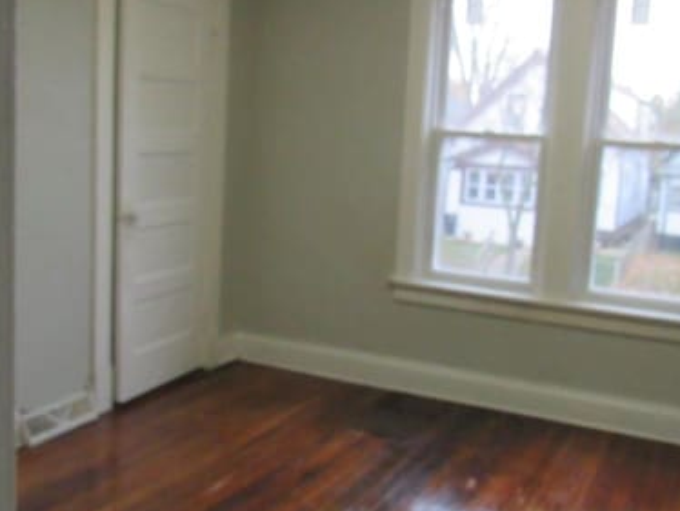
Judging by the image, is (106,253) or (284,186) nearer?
(106,253)

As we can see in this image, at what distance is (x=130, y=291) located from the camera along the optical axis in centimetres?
401

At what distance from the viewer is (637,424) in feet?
12.6

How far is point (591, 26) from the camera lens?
3.75 metres

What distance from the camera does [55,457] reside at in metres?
3.44

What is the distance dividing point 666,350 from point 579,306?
1.44ft

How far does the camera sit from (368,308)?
14.7ft

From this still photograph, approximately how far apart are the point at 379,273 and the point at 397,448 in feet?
3.54

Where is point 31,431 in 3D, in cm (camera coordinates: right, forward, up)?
(-127, 355, -73)

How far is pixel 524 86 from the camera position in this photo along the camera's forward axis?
4.00 m

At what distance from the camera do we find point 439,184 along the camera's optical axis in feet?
14.0

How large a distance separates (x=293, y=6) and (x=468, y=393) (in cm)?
224

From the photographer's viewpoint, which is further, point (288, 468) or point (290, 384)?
point (290, 384)

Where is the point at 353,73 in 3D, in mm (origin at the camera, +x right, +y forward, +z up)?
(74, 4359, 948)

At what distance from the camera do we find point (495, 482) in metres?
3.34

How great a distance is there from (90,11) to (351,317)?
1999 millimetres

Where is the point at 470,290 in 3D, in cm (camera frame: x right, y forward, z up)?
(66, 418, -17)

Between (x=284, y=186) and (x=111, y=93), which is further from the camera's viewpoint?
(x=284, y=186)

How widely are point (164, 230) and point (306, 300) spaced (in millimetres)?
917

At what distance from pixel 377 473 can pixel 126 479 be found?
98cm

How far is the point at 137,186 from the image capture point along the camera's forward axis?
395 cm
